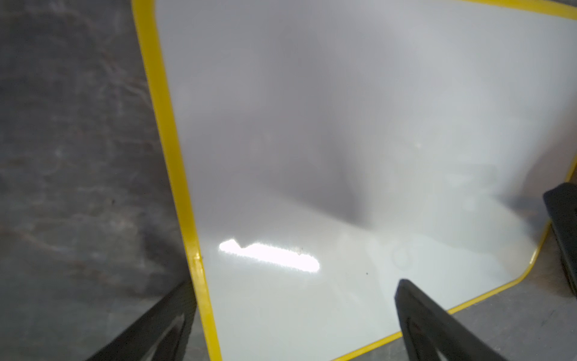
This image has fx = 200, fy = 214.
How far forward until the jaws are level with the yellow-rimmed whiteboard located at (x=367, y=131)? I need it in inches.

The yellow-rimmed whiteboard located at (x=367, y=131) is 1.3 inches ahead.

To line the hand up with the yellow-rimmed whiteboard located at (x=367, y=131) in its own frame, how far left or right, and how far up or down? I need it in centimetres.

The alignment correction needed for the yellow-rimmed whiteboard located at (x=367, y=131) in the end effector's frame is 3.6 centimetres to the right and 6.3 centimetres up.

